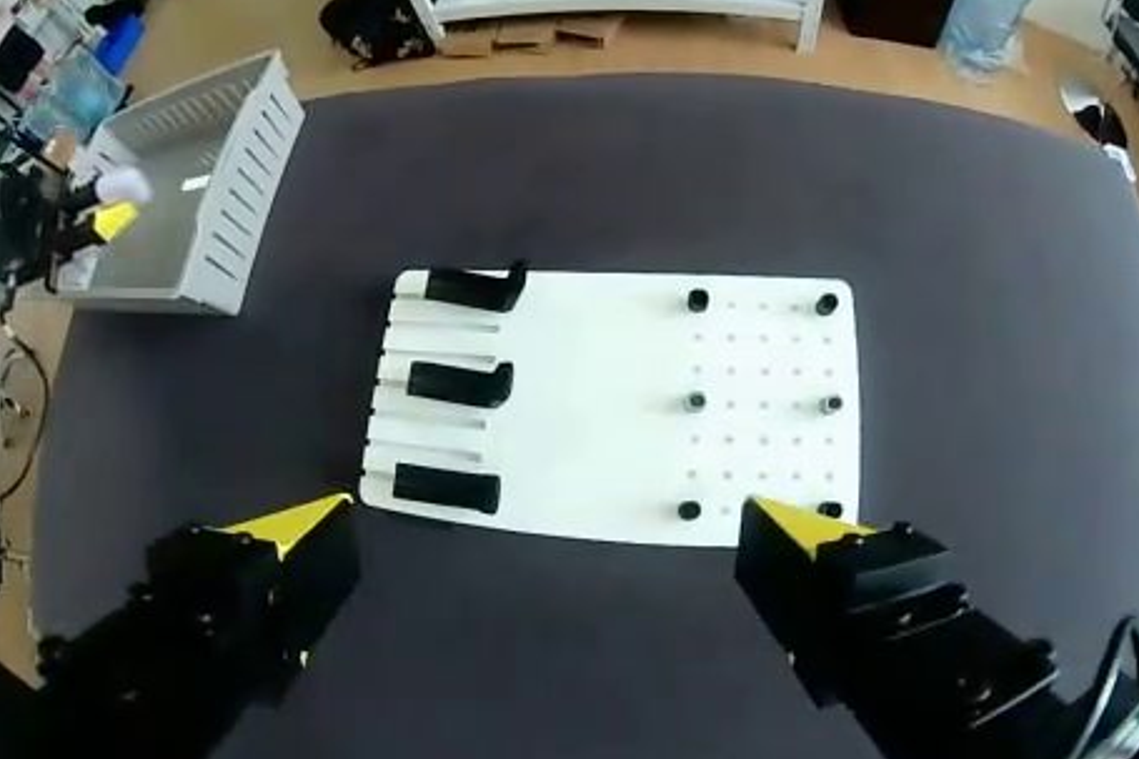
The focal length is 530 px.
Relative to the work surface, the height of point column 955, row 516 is 0.000 m.
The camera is 0.302 m above the work surface.
